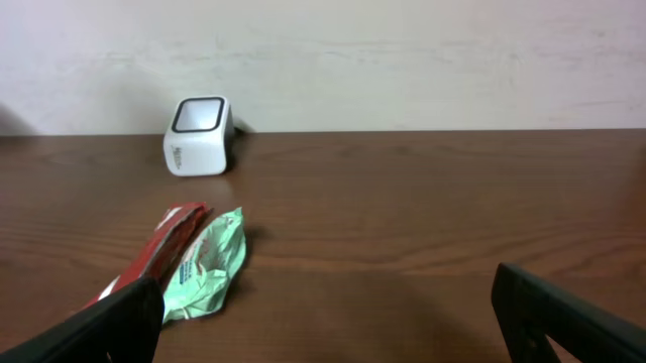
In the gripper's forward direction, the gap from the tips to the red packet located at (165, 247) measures 188 millimeters.
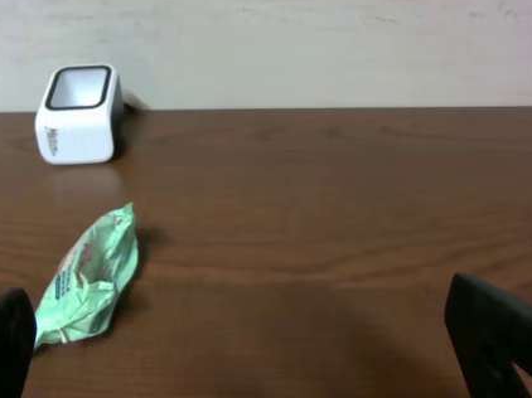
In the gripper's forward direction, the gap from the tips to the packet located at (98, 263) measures 164 millimeters.
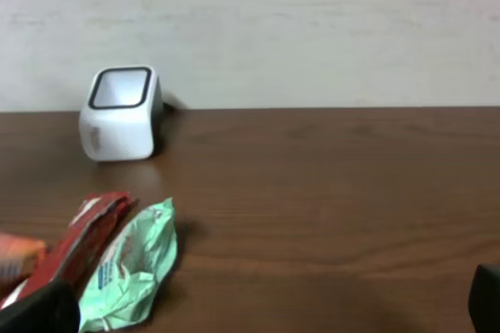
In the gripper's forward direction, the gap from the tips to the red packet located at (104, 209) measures 238 millimeters.
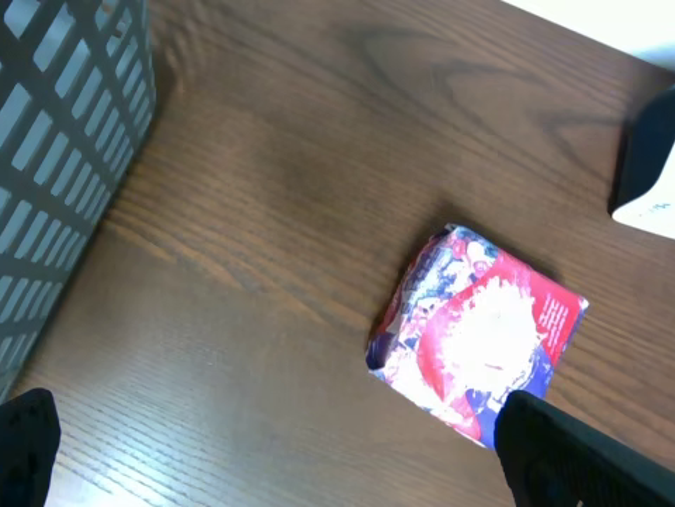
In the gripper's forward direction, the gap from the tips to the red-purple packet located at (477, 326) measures 197 millimeters.
